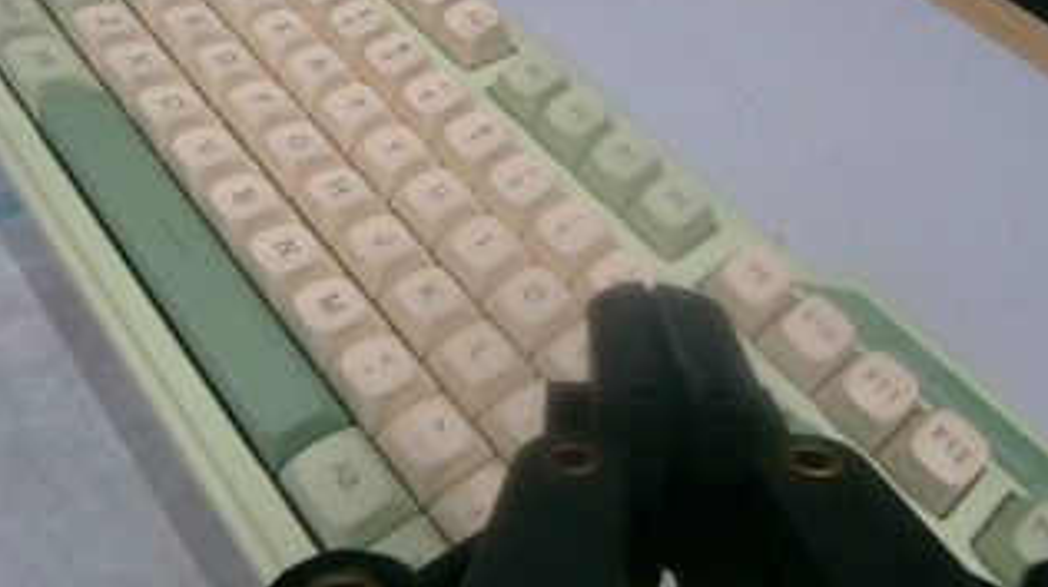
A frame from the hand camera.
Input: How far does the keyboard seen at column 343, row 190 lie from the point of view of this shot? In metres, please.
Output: 0.174 metres
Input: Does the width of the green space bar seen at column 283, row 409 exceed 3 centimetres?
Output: no
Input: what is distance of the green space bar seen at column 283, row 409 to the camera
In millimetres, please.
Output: 142 millimetres
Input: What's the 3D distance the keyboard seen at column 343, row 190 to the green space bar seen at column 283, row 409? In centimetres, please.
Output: 5.9 centimetres
